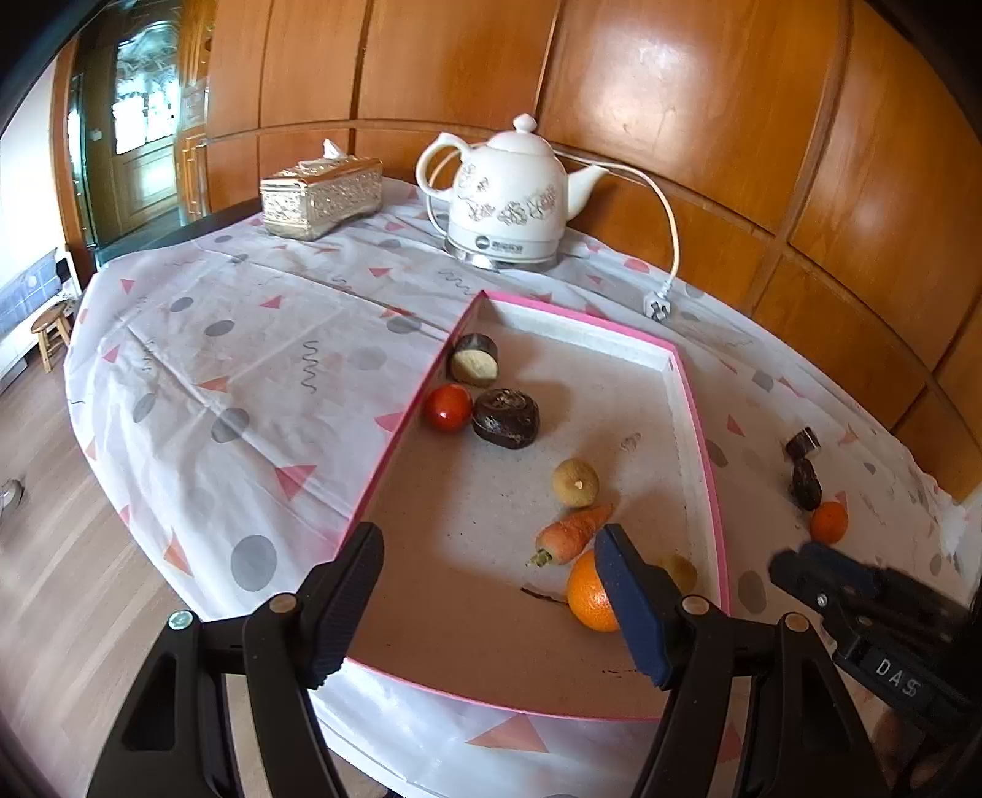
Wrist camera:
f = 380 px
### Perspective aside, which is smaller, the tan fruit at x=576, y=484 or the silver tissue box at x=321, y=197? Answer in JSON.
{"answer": "tan fruit"}

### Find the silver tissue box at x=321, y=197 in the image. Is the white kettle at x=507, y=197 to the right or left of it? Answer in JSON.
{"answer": "right"}

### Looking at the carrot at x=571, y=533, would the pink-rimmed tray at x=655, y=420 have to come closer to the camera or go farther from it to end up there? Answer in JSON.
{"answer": "closer"}

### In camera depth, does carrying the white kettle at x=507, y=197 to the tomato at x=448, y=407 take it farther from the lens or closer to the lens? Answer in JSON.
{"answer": "closer"}

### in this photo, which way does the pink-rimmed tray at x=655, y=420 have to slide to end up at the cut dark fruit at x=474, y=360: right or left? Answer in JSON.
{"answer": "left"}

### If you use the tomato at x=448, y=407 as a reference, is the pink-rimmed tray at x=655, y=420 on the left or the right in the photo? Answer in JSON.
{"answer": "right"}

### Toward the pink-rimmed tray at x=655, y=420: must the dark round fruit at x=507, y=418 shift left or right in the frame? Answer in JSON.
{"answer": "right"}

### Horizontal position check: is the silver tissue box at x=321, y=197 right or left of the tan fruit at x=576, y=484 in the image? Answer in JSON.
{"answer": "left"}

